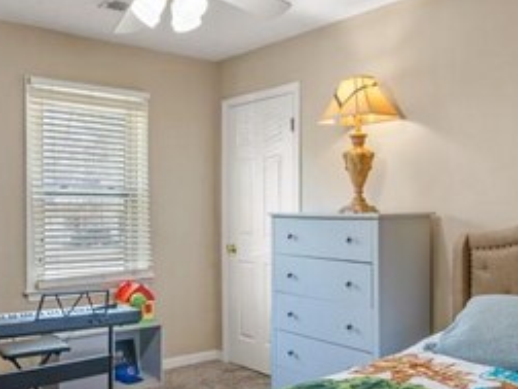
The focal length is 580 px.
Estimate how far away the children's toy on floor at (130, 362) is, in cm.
408.2
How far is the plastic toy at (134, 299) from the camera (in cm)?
413.5
